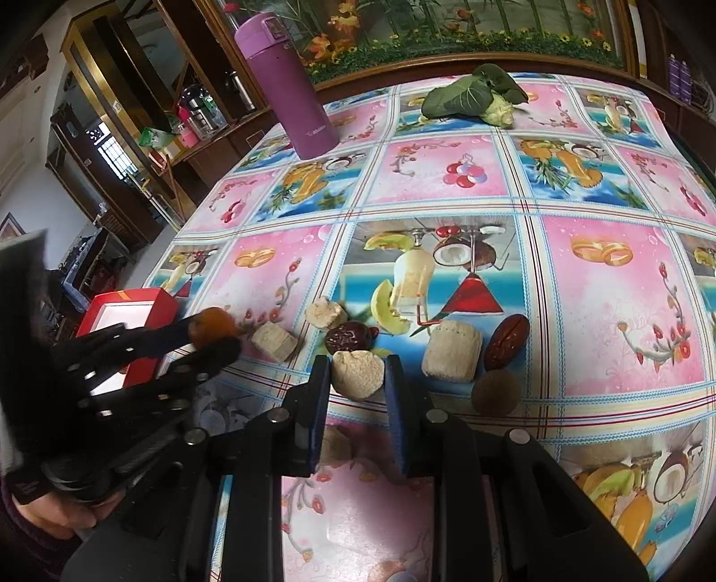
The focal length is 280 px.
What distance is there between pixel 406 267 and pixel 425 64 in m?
1.10

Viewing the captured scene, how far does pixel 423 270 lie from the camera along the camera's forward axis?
0.17m

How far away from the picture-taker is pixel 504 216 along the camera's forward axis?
0.17 metres

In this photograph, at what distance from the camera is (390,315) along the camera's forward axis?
163 millimetres

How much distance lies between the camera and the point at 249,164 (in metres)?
0.43

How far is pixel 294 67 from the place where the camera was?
0.25m

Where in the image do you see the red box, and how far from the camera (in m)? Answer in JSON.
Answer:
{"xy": [134, 305], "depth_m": 0.282}

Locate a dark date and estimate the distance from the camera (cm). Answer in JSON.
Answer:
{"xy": [348, 338], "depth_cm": 14.6}

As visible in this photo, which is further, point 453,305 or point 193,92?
point 193,92

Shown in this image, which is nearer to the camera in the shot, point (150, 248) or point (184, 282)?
point (184, 282)

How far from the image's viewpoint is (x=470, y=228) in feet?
0.58

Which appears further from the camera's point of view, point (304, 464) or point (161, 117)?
point (161, 117)

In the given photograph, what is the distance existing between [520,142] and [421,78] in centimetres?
95.1

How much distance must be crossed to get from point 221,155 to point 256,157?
1124 mm

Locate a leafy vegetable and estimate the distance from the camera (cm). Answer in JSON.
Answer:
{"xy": [475, 96], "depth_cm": 24.2}

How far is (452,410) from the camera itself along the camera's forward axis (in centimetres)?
11.9

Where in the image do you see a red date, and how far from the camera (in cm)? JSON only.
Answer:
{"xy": [508, 343], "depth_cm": 11.3}

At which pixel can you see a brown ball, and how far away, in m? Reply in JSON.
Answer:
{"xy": [497, 394], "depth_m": 0.103}

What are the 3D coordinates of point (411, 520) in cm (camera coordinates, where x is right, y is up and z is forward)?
(2.6, -10.3, 9.3)

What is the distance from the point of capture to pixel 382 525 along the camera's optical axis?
95mm

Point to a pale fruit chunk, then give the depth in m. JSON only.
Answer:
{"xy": [358, 378], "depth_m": 0.115}

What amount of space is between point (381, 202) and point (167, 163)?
1.92 m

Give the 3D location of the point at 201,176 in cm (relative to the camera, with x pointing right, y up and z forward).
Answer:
(-96.5, 74.7, 142.7)
